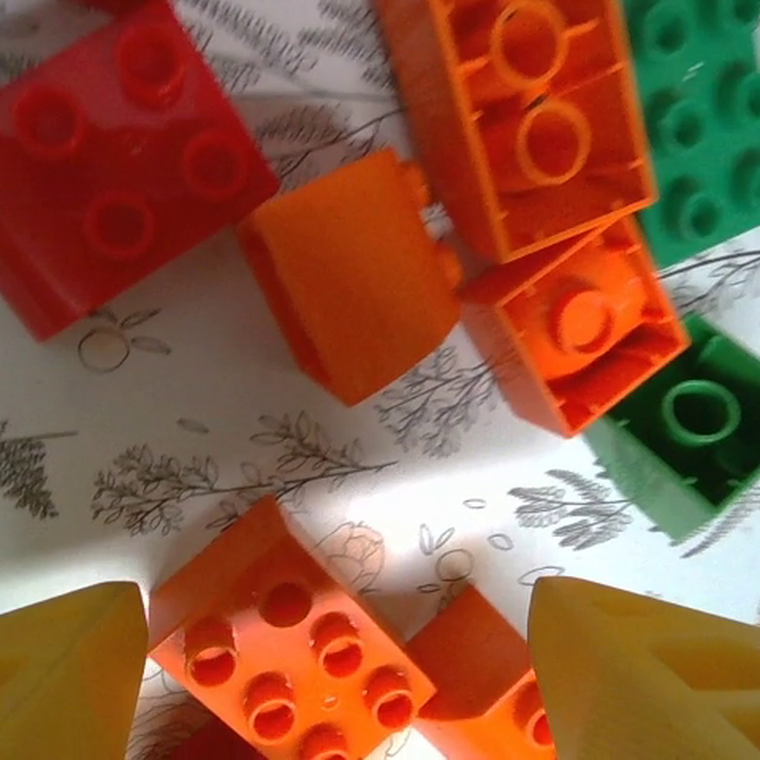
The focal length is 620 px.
Input: If a laser pointer held at the red brick at <86, 159> put its dot on the orange brick at <292, 642>, in which direction across the image was it shining, right or left?
Output: right
Input: Would taping a card over the left half of the image leave the red brick at <86, 159> mostly uncovered?
Output: no
Input: Using screen coordinates where y increases downward, is the dy needed to move a cursor from the red brick at <86, 159> to the orange brick at <292, 642> positive or negative?
Output: positive
